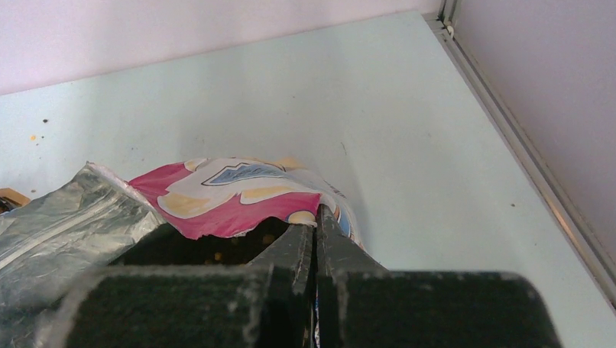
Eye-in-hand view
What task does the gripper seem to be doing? Handling a colorful piece of fabric or a bag.
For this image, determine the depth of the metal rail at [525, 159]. The metal rail at [525, 159] sits about 51.4 cm away.
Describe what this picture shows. A dark gripper is at a pink, white and yellow patterned item beside a crinkled silvery-grey one on a pale tabletop.
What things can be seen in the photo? A dark gripper, a pink, white and yellow patterned item, a silvery-grey crinkled item, a pale tabletop and a metal rail are in view.
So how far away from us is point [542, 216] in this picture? Looks like 44.0 cm.
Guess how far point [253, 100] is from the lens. It's 61.2 cm away.
